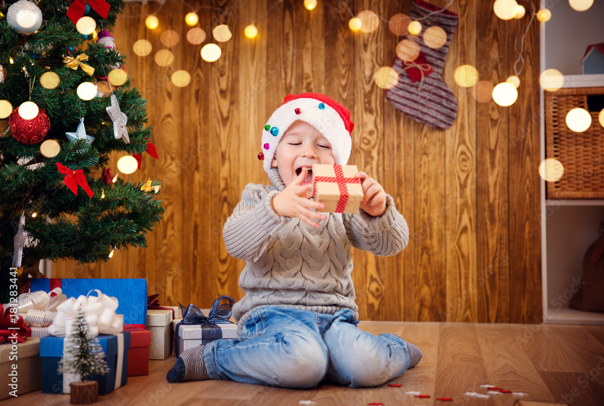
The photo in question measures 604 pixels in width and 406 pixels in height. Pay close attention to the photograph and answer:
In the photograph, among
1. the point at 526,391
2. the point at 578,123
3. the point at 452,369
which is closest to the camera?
the point at 526,391

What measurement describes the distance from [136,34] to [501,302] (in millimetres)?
2051

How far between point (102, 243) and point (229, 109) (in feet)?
3.59

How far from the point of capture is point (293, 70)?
2330 millimetres

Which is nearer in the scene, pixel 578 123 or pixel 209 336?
pixel 209 336

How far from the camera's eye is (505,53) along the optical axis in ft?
7.22

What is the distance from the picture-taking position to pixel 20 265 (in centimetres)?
136

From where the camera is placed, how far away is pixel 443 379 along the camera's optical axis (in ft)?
4.03

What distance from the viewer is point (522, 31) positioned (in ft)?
7.18

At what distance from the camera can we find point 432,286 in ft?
7.21

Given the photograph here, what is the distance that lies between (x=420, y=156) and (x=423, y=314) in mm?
679

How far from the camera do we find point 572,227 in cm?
240

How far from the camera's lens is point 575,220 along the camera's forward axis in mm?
2402

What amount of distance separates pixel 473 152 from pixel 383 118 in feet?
1.34

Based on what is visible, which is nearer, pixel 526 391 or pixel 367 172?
pixel 526 391

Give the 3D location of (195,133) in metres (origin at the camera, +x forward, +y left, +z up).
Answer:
(2.40, 0.50, 0.32)

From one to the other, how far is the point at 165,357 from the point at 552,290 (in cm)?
182

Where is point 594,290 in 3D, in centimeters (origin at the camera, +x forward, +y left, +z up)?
(218, -124, -37)

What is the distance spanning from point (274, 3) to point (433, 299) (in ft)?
4.96

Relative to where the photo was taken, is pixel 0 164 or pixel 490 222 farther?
pixel 490 222

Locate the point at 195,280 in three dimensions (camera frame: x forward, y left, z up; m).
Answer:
(2.36, 0.49, -0.36)

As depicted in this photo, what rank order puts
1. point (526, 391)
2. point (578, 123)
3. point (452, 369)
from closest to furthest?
1. point (526, 391)
2. point (452, 369)
3. point (578, 123)

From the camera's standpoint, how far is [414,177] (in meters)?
2.23
